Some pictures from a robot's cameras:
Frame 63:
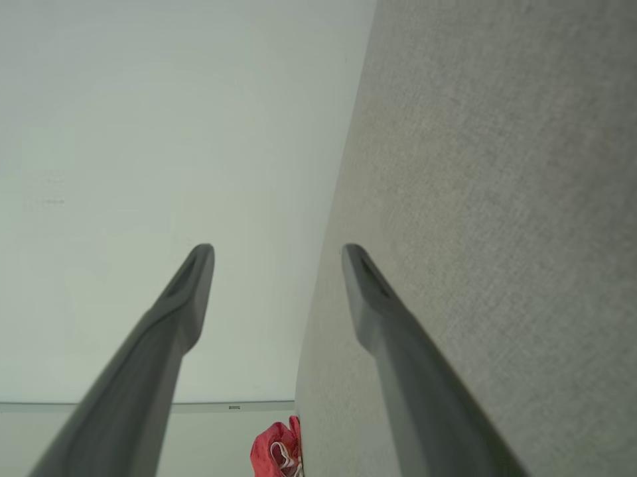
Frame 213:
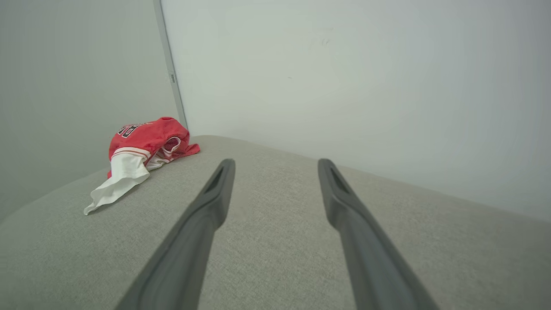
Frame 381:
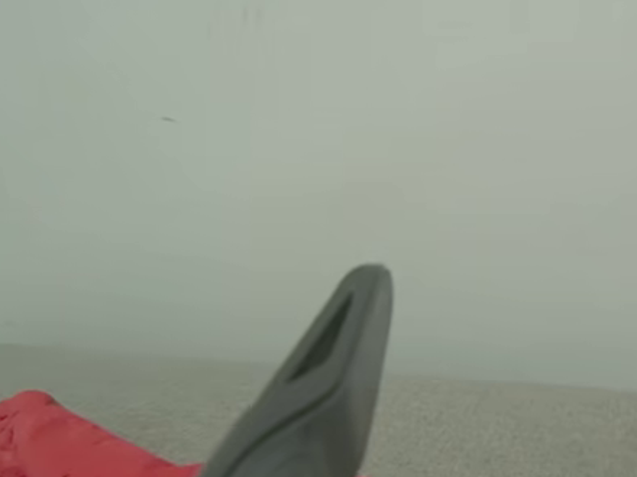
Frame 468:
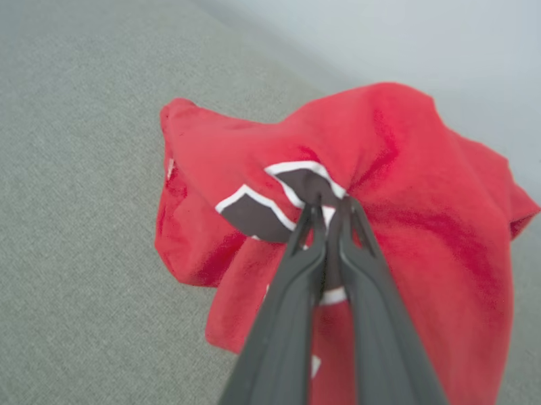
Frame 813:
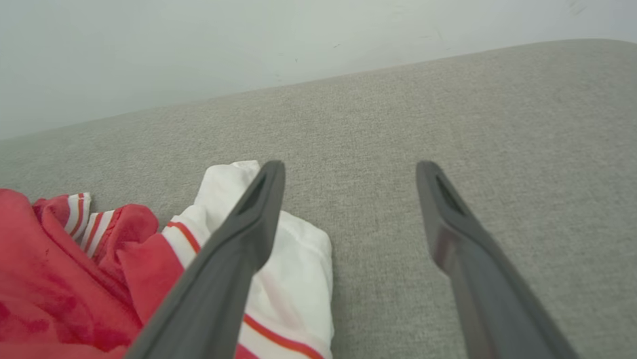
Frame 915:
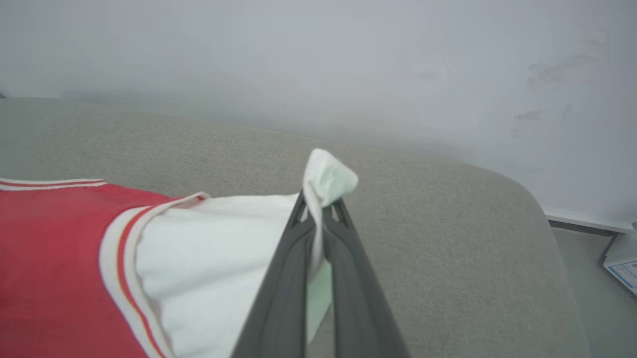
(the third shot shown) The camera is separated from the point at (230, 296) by 0.75 metres.
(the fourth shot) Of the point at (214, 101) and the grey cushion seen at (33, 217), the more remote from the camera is the point at (214, 101).
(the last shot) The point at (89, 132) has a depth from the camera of 0.39 metres.
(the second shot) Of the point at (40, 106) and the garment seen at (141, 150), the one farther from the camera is the point at (40, 106).
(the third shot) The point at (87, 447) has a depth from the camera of 0.40 metres.
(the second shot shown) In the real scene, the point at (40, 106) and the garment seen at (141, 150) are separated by 0.49 metres, point to point.
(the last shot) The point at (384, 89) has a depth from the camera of 0.45 metres.
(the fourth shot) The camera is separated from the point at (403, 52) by 0.38 metres.
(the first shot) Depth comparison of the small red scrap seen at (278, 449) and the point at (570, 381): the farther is the small red scrap seen at (278, 449).
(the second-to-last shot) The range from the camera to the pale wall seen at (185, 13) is 0.49 metres.
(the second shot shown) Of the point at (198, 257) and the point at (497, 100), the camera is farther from the point at (497, 100).
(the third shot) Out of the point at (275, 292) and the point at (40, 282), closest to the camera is the point at (275, 292).
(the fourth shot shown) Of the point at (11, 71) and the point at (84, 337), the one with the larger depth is the point at (11, 71).
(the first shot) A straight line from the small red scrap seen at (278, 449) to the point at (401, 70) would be 0.63 metres long.
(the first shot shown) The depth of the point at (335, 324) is 0.36 metres.
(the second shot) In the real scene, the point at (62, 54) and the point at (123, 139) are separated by 0.46 metres, point to point.
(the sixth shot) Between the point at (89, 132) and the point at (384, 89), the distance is 0.52 metres.
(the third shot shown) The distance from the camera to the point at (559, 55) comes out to 0.53 metres.
